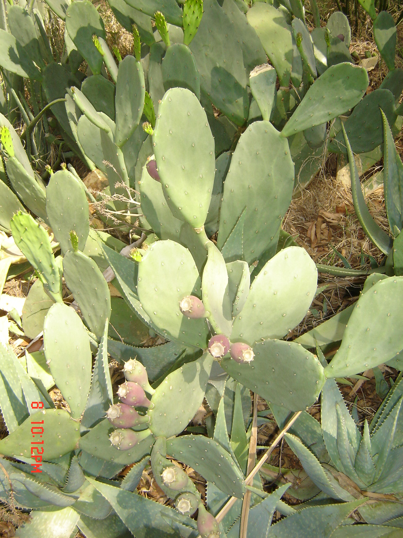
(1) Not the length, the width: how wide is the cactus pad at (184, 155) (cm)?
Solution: Roughly 10 cm.
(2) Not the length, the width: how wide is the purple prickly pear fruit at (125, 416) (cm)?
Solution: Roughly 4 cm.
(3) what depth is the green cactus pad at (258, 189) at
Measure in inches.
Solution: 41 in.
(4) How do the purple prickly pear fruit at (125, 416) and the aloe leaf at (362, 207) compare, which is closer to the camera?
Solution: The purple prickly pear fruit is nearer.
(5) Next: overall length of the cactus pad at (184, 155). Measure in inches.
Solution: Roughly 10 in.
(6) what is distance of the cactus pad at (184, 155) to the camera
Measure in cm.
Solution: I'd estimate 92 cm.
